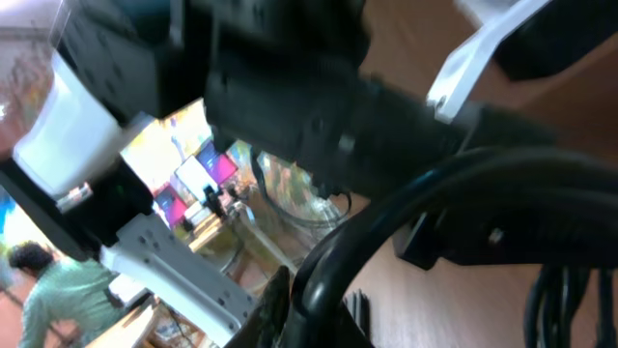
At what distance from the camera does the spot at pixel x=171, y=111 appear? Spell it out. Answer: One hundred forty-eight millimetres
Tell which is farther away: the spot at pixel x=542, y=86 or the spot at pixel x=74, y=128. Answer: The spot at pixel x=542, y=86
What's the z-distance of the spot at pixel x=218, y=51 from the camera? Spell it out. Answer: One hundred thirty-four millimetres
